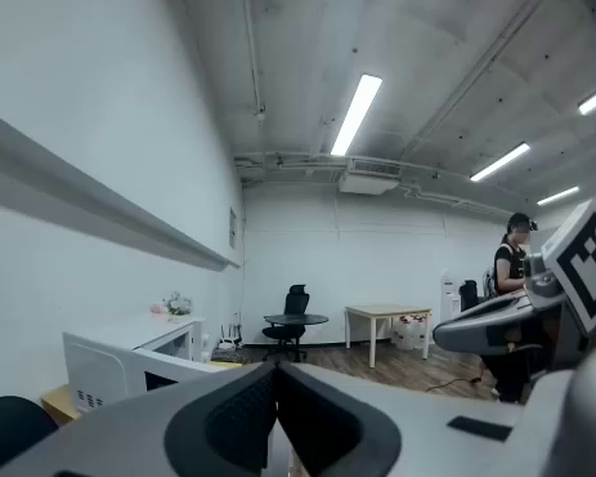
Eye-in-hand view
sensor-to-pixel column 372, row 259 distance:
3.57 m
range delta pixel column 264, row 196 minus pixel column 372, row 306:
0.55 m
pixel column 399, row 271 depth from viewpoint:
3.57 m
